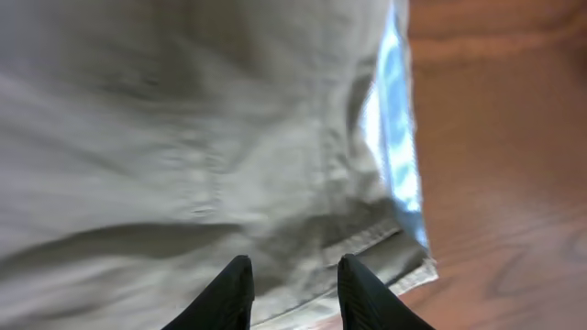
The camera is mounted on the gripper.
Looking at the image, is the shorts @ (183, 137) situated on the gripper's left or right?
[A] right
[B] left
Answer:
[B] left
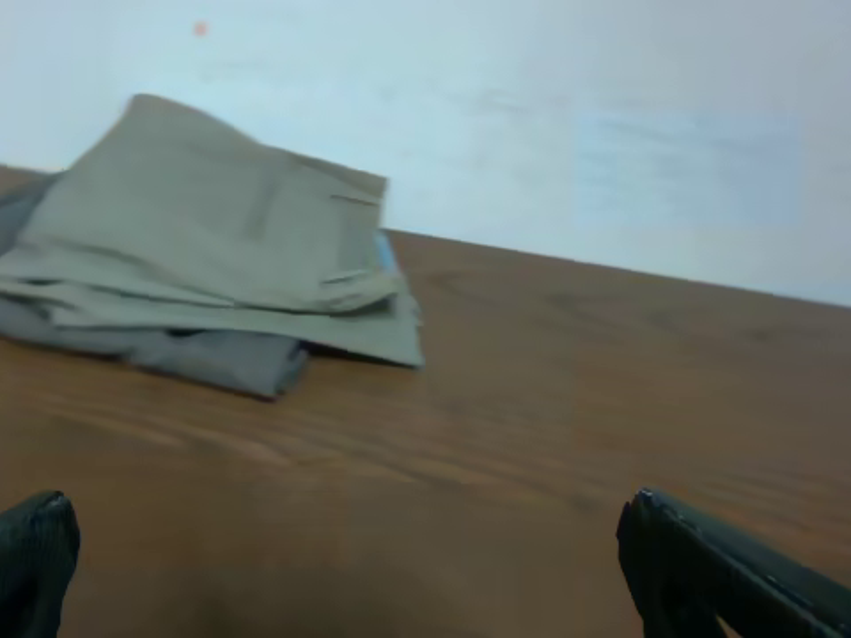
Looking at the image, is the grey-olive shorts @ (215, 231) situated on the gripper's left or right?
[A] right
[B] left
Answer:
[B] left
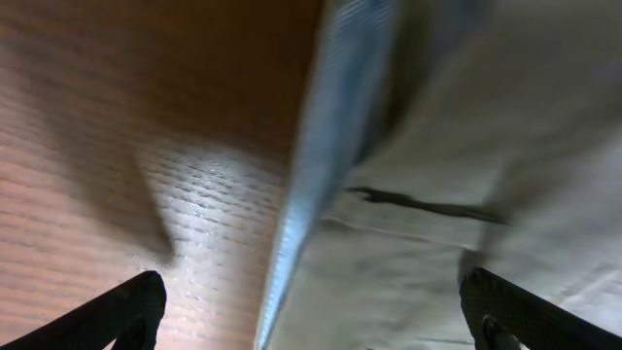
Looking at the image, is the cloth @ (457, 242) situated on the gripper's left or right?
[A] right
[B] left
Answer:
[A] right
